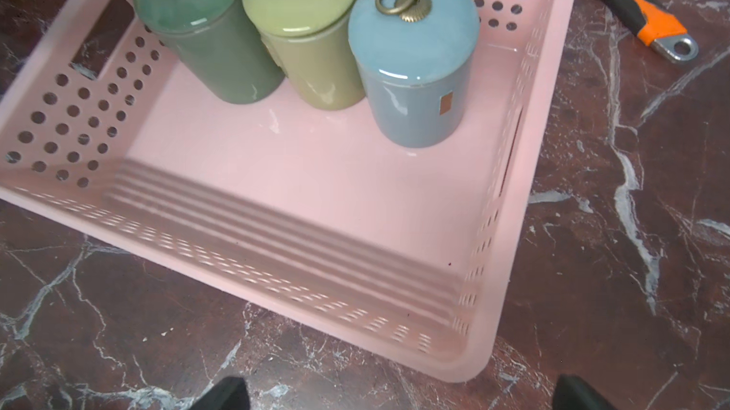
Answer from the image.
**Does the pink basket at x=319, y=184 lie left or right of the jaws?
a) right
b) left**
b

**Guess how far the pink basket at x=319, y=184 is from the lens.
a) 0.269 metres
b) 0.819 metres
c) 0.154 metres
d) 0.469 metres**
a

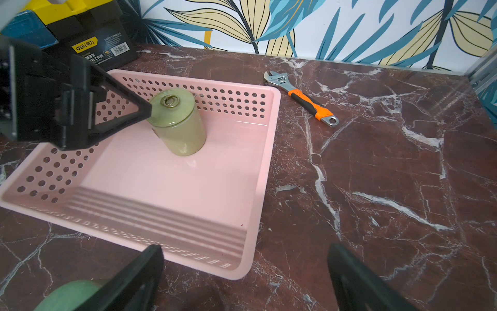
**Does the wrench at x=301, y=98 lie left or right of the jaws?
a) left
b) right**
b

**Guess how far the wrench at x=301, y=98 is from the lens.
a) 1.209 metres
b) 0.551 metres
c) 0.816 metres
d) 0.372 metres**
d

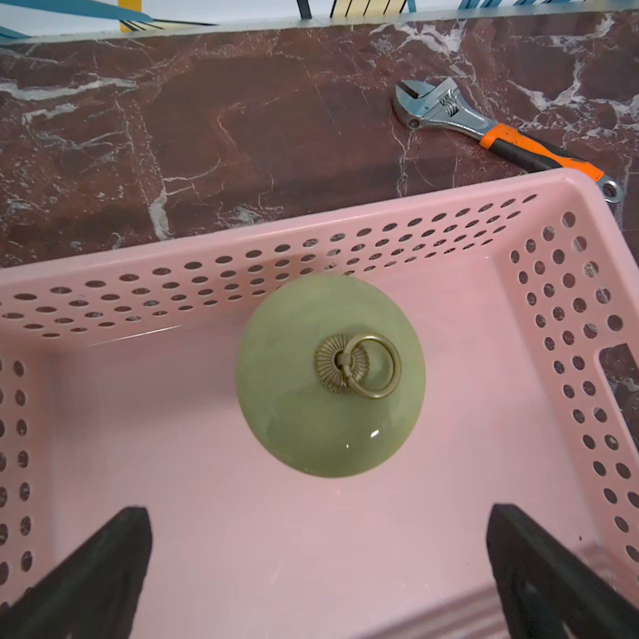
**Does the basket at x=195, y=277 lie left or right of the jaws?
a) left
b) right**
a

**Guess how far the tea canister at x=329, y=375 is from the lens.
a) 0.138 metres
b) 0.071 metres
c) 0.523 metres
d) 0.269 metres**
a

